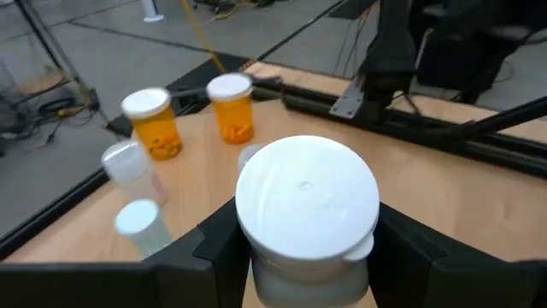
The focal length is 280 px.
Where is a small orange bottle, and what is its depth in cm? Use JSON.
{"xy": [231, 86], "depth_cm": 28.2}
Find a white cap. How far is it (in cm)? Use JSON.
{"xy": [147, 102], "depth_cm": 27.1}
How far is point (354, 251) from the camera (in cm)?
7.0
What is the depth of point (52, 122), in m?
2.235
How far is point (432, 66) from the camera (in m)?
1.735
